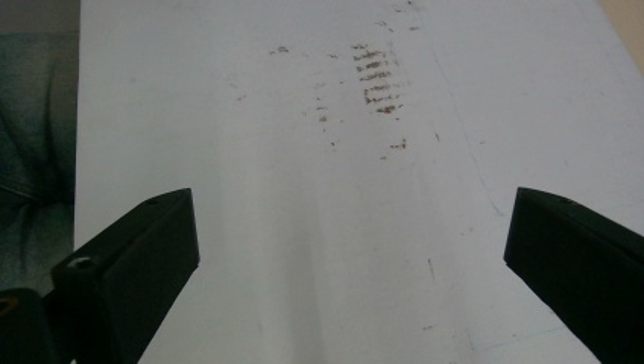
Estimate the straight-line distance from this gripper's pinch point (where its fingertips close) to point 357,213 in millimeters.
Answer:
135

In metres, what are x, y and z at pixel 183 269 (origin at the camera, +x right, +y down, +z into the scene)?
(-0.036, 0.023, 0.085)

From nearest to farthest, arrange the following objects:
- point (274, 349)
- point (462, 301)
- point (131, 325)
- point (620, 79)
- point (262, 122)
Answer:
point (131, 325), point (274, 349), point (462, 301), point (262, 122), point (620, 79)

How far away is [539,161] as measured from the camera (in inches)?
10.86

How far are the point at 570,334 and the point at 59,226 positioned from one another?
462mm

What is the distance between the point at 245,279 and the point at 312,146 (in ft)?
0.360

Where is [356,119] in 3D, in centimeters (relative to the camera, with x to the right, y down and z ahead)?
(2.8, -5.1, 27.0)

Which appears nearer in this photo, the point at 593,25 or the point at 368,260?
the point at 368,260

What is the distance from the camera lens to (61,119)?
0.381m

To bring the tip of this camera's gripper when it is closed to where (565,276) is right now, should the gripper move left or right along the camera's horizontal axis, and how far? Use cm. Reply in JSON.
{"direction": "right", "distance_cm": 4.9}

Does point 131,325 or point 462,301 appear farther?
point 462,301

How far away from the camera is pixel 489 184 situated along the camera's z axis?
0.866 ft

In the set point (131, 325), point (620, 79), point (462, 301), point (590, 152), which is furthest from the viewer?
point (620, 79)

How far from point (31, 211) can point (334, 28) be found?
1.190ft

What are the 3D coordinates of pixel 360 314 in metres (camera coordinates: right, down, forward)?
(0.027, 0.090, 0.223)

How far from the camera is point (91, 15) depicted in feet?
0.900

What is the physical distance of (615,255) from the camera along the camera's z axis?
6.5cm

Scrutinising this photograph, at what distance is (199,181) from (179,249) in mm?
166

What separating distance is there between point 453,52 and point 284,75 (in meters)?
0.157

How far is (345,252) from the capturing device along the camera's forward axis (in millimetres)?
235

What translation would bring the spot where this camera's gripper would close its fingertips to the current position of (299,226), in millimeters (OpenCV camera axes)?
(-24, 26, 125)

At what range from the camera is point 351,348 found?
0.216 meters

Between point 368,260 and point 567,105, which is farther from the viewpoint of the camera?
point 567,105

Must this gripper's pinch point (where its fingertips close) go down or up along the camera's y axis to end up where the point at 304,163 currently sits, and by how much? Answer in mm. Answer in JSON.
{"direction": "up", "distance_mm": 21}

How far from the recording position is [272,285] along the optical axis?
223mm

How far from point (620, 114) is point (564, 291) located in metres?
0.323

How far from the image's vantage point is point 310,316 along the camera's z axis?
0.719 ft
